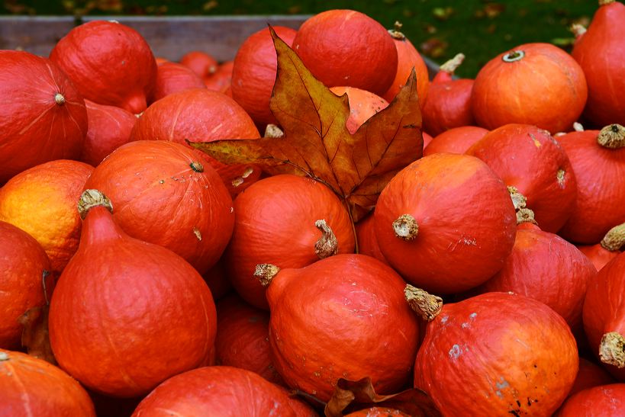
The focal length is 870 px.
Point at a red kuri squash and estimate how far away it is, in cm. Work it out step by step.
Location: (127, 310)
Edge pixels: (81, 197), (160, 382)
Size in pixels = sqrt((160 - 81)^2 + (382 - 197)^2) = 201 px
Real size ≈ 18.3 cm
Depth = focal length * real size / size in pixels = 870 * 18.3 / 201 = 79.2 cm
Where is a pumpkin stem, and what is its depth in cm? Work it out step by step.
Location: (423, 303)
Edge pixels: (404, 288), (438, 313)
Size in pixels = sqrt((438 - 404)^2 + (313 - 288)^2) = 42 px
Real size ≈ 4.1 cm
Depth = focal length * real size / size in pixels = 870 * 4.1 / 42 = 84.9 cm
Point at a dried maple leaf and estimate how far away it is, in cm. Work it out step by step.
Location: (330, 136)
Edge pixels: (190, 143), (421, 152)
Size in pixels = sqrt((421 - 190)^2 + (152 - 143)^2) = 231 px
Real size ≈ 26.4 cm
Depth = focal length * real size / size in pixels = 870 * 26.4 / 231 = 99.4 cm
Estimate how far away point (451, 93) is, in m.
1.41
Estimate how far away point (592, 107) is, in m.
1.33
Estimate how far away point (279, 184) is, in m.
0.99
